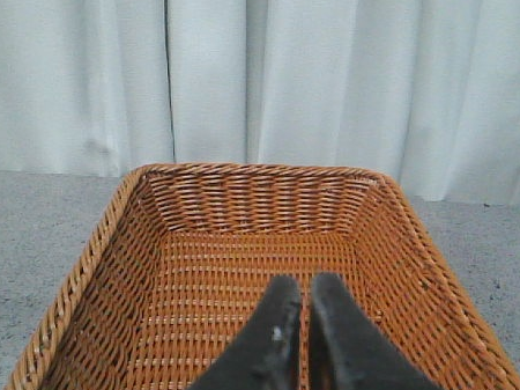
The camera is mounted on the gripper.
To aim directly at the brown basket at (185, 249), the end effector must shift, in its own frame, down.
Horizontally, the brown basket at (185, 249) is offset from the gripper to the left.
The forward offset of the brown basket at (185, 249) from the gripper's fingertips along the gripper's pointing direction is 341 mm.
